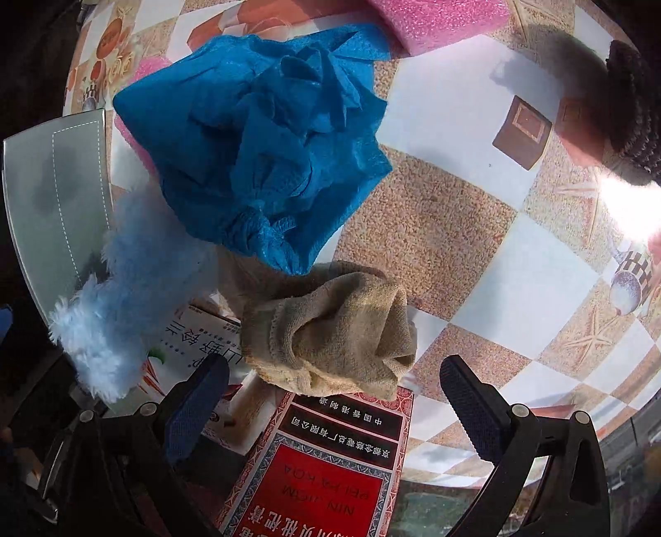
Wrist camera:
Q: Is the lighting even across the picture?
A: No, there is a bright glare spot at the right edge and dark areas in the corners.
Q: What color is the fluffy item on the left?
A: Light blue
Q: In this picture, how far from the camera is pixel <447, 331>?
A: 12.1 cm
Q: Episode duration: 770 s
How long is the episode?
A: 770 s
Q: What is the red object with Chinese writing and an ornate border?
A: It is a printed product box.
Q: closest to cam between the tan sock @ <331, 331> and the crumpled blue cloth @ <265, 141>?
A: the crumpled blue cloth
